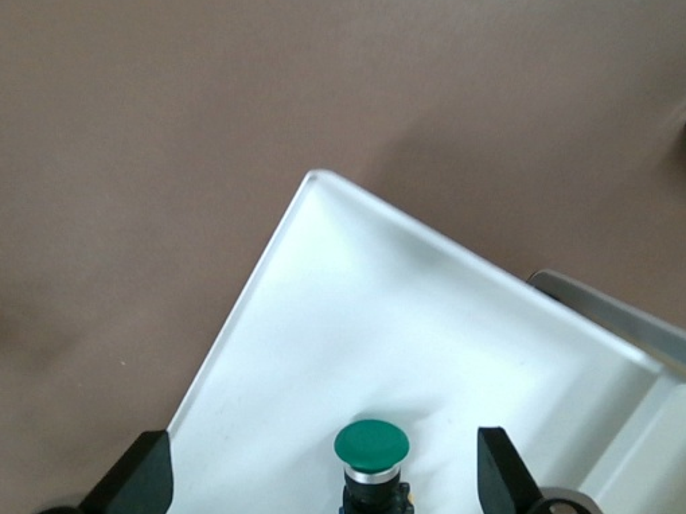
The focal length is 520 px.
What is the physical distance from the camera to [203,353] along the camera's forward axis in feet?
1.204

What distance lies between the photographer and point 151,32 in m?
0.325

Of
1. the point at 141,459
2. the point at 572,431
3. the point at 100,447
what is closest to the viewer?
the point at 141,459

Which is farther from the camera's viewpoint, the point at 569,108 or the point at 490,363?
the point at 569,108

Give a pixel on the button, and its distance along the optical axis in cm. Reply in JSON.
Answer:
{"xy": [371, 462], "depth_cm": 26.4}

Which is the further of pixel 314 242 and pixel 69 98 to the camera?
pixel 69 98

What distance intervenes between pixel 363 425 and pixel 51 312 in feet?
0.755

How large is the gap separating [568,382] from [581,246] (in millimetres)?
114

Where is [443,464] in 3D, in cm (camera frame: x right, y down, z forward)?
(5.7, 11.8, 29.6)

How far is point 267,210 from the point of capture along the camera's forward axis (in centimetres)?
34.7

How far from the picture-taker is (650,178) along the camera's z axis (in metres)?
0.341

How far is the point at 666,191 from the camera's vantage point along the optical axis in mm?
343

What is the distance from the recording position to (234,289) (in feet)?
1.173

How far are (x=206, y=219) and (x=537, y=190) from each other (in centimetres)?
22.2

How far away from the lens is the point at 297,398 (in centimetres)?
28.7

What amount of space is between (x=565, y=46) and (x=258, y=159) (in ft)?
0.691

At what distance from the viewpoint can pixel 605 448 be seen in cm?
26.6

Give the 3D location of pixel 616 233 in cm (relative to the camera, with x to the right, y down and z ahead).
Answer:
(18.8, -1.6, 35.0)
